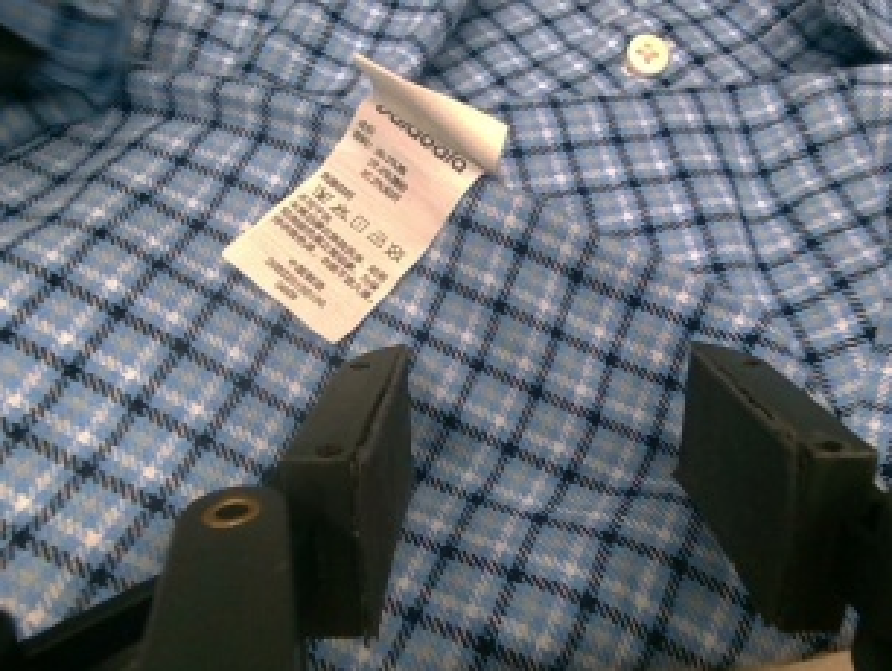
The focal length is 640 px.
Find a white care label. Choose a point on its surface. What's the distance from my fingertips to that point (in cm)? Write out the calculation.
Where the fingertips would meet: pixel (541, 386), depth ≈ 11.2 cm
White care label: pixel (336, 243), depth ≈ 12.9 cm
Forward = object depth - fingertip depth = 12.9 - 11.2 = 1.7 cm
Right of the fingertips ≈ -4.0 cm
Down from the fingertips ≈ -2.8 cm
Straight-line distance = sqrt(forward^2 + right^2 + down^2) = sqrt(1.7^2 + (-4.0)^2 + (-2.8)^2) = 5.2 cm
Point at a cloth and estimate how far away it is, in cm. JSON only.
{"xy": [817, 202], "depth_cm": 14.4}
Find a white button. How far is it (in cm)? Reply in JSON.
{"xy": [648, 51], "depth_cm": 15.8}
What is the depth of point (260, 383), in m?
0.12
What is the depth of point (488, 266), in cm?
12.8
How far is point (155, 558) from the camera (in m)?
0.09
